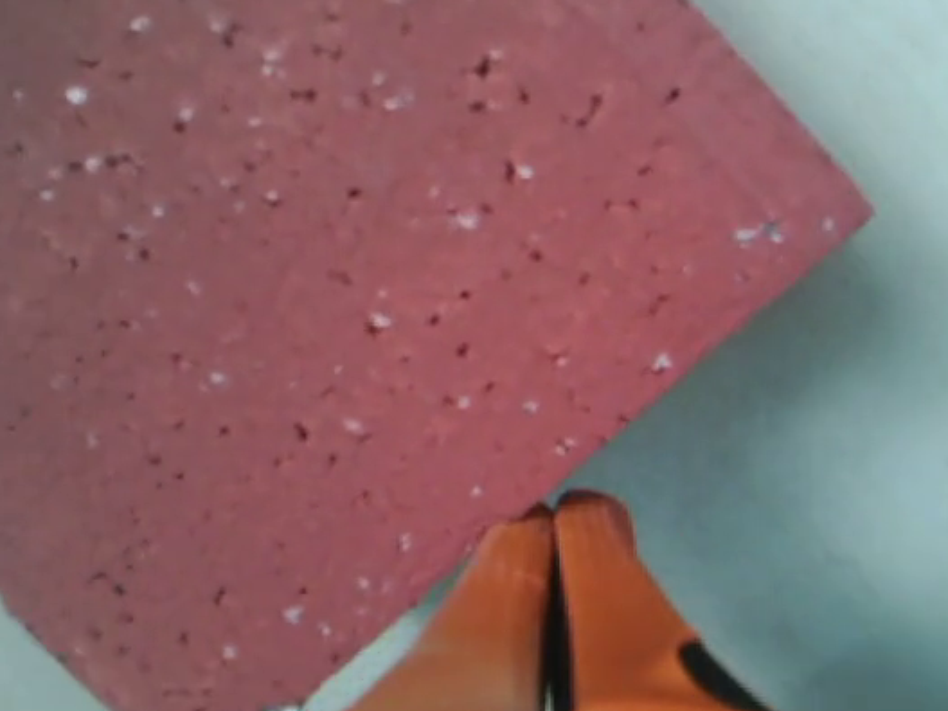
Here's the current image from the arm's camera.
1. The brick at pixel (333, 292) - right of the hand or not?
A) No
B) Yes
A) No
